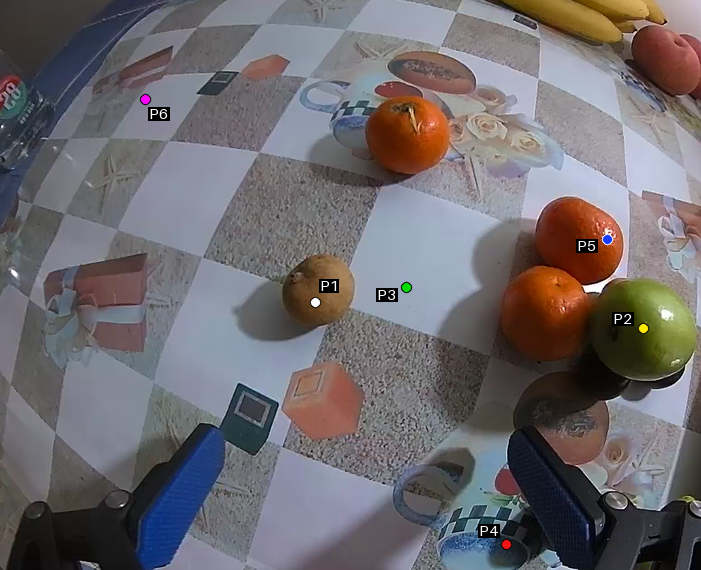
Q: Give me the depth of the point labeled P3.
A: 5.4 inches
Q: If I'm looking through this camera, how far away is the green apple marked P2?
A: 2.9 inches
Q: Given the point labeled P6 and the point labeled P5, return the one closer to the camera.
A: the point labeled P5
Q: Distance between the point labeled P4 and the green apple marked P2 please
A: 4.0 inches
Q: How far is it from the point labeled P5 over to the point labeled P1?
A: 4.5 inches
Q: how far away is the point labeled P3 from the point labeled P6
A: 9.0 inches
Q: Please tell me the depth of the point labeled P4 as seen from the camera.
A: 4.0 inches
